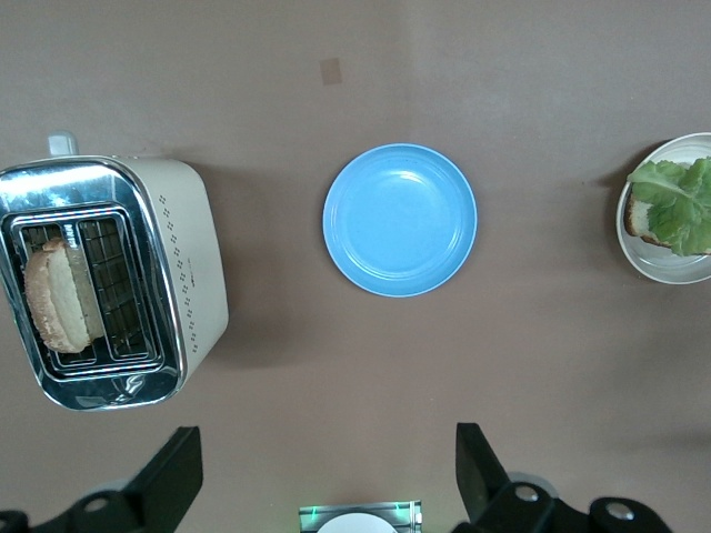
Camera-to-surface at column 567, row 381 range? -> 639mm or so.
Distance of the surface at column 29, row 444 from the lens? -> It's roughly 643mm from the lens.
Depth reading at the surface at column 503, row 418? -> 652mm from the camera.
